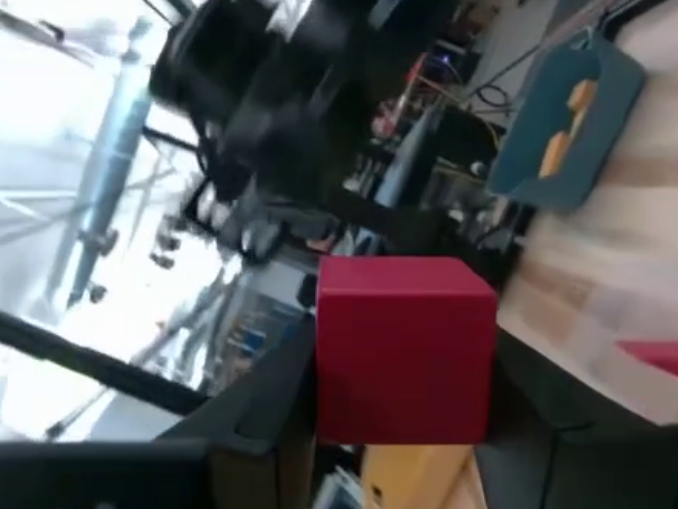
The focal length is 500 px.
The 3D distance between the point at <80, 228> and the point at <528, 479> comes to 161.7 inches.
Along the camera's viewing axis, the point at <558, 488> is 2.4 inches out.
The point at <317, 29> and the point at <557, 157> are 18.3 inches apart.
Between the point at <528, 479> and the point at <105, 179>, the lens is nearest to the point at <528, 479>.
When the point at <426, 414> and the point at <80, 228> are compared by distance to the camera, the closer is the point at <426, 414>.
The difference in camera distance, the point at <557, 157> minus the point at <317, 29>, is 14.4 inches.
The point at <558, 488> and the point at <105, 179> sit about 160.4 inches from each other.
